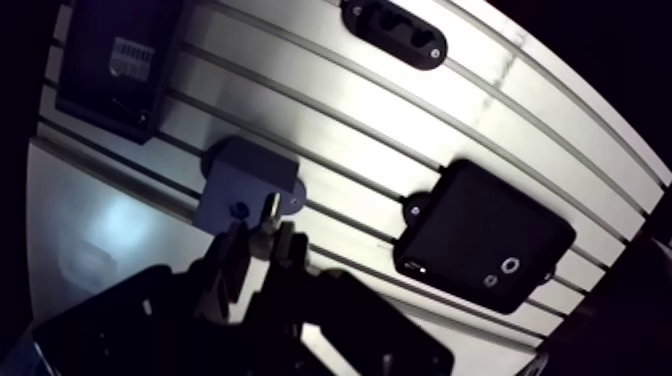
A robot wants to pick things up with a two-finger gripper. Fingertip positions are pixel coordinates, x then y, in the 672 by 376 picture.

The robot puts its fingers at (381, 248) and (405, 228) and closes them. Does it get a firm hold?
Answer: No

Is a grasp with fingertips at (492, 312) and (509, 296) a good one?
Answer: No

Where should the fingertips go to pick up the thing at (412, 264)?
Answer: [[450, 297], [472, 279]]

